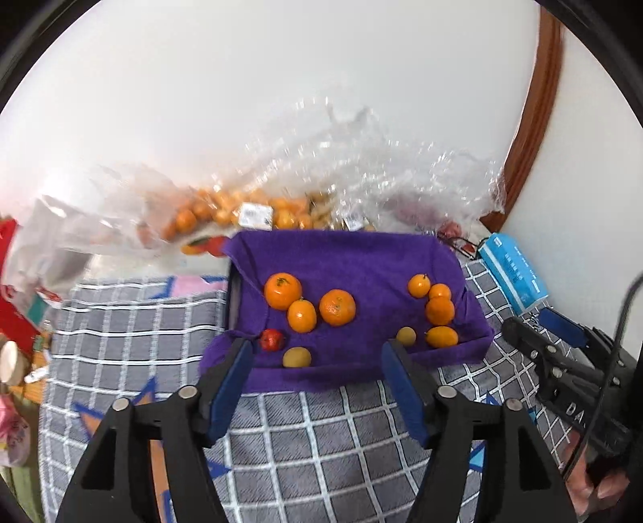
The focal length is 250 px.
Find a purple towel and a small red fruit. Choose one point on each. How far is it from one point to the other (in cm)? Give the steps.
Purple towel: pixel (373, 266), depth: about 36.1 cm
Small red fruit: pixel (271, 340), depth: about 24.2 cm
Gap across the image: about 15.4 cm
Depth gap = 36.1 - 24.2 = 11.9 cm
Straight-line distance = sqrt(gap across the image^2 + depth gap^2) = sqrt(15.4^2 + 11.9^2) = 19.5 cm
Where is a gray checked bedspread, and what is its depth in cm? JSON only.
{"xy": [336, 456], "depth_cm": 18.9}
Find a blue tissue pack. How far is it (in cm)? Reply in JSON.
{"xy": [512, 271], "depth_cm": 33.9}
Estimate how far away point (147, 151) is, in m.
0.33
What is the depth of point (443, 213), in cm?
36.7
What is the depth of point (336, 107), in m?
0.35
